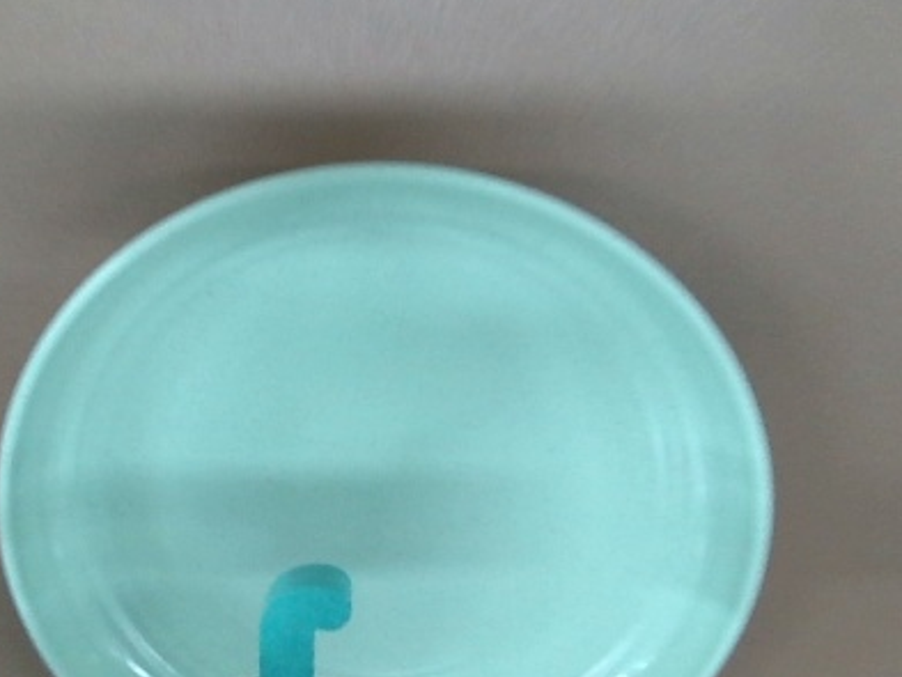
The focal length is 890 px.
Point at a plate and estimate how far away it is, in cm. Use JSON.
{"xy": [416, 377], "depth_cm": 23.0}
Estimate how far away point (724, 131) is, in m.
0.212
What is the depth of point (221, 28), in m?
0.207
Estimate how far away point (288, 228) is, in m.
0.209
